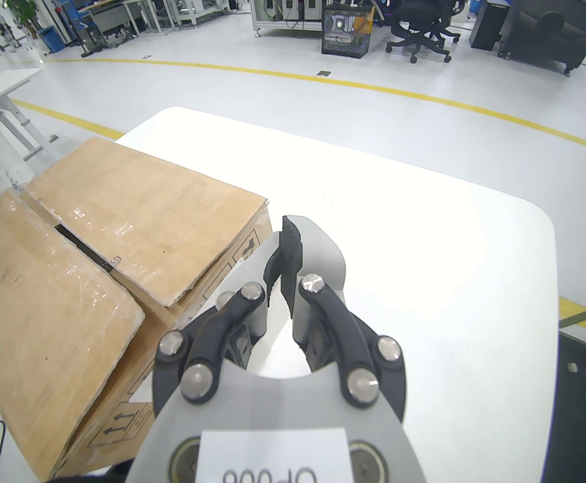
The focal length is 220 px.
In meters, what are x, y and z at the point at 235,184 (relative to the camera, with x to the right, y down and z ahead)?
(-0.097, -0.102, 0.452)

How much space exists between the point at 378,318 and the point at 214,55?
3492mm

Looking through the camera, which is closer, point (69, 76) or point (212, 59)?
point (212, 59)

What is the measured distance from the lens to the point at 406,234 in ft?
1.134

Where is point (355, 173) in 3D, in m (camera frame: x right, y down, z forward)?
(0.146, -0.121, 0.433)

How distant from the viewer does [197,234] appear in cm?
18.8

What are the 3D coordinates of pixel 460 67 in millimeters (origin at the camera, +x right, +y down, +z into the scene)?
(1724, -1598, 1901)

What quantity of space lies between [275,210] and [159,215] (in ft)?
0.735

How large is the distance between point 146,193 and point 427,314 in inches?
14.45

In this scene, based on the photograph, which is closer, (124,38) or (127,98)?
(127,98)

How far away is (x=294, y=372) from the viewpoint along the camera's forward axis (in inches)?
10.30

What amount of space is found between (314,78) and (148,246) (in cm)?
237.9

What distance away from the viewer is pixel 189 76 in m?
2.369

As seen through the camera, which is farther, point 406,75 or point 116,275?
point 406,75

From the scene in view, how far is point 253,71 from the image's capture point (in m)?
2.244

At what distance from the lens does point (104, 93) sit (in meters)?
2.405

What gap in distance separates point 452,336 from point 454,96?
2203 mm

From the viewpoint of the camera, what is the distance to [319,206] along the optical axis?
0.397 m

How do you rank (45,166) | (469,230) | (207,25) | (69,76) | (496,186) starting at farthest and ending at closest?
(207,25)
(69,76)
(45,166)
(496,186)
(469,230)

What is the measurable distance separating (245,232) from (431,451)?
0.295 meters

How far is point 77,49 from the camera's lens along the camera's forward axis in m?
3.870

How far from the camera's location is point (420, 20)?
6.236 ft

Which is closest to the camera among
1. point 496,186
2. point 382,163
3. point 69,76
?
point 382,163
